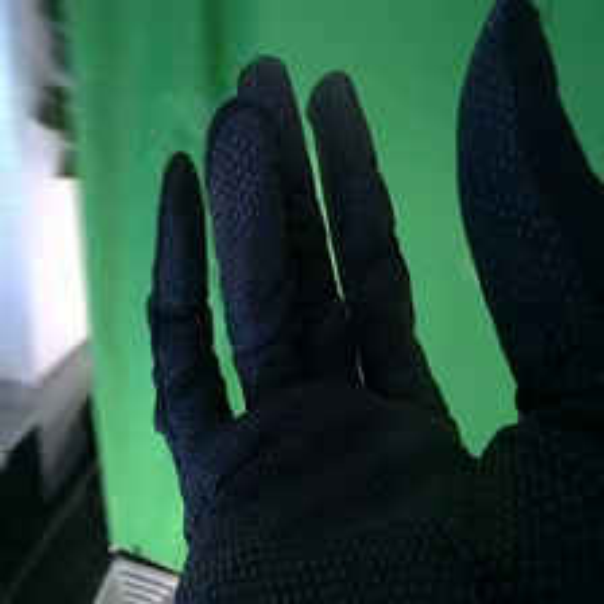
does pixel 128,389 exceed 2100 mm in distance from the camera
nope
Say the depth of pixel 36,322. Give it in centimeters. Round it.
276 cm
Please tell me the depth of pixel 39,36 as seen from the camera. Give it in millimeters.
2428 mm
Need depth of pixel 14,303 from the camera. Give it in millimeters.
2690 mm
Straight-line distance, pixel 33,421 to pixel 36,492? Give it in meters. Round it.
0.43 m
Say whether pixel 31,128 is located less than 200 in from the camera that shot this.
yep
